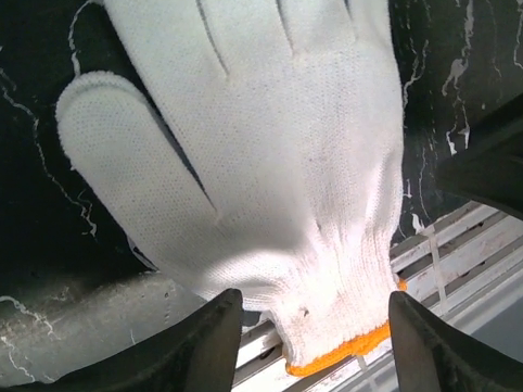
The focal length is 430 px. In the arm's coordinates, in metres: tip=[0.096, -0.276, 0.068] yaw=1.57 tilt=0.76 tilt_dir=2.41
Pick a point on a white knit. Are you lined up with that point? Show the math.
White knit: at (271, 79)
Where the gripper would land if lowered straight down: (268, 265)
Gap right in the picture ≈ 0.006 m
Gap up in the picture ≈ 0.073 m
Picture right, in the arm's axes = (cos(yaw), sin(yaw)) = (cos(1.57), sin(1.57)) = (0.001, 1.000)
Picture up, in the arm's axes = (-sin(yaw), cos(yaw)) = (-1.000, 0.001)
Move = gap right × picture right + gap up × picture up = 0.006 × (0.001, 1.000) + 0.073 × (-1.000, 0.001) = (-0.073, 0.006) m
Target = tip + move = (0.096, -0.276) + (-0.073, 0.006) = (0.023, -0.270) m
Distance to move = √((-0.073)² + 0.006²) = 0.073 m
Lined up (within 0.02 m)? 0.073 ≥ 0.02, so no
